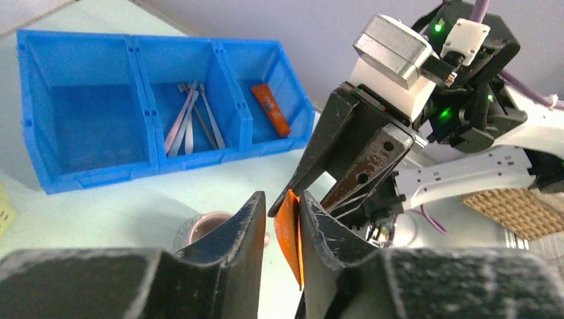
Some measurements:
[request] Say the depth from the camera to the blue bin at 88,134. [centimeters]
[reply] 49.7 cm
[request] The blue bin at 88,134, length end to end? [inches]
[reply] 9.7 in
